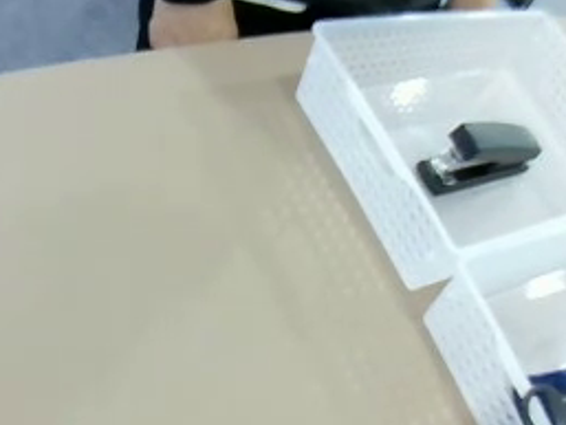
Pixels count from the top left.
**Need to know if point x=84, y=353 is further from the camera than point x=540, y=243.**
no

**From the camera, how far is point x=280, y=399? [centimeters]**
51.0 cm

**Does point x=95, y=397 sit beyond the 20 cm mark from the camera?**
yes

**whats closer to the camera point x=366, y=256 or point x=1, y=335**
point x=1, y=335

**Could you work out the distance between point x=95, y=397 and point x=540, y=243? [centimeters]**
34.2 cm

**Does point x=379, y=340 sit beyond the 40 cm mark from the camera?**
yes

